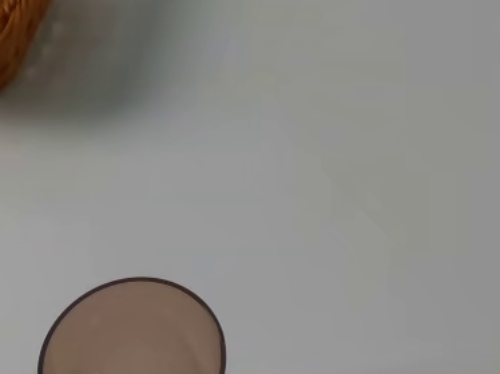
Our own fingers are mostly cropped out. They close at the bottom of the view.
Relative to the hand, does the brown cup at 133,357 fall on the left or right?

left

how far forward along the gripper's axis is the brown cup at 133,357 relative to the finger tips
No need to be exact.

approximately 0.19 meters

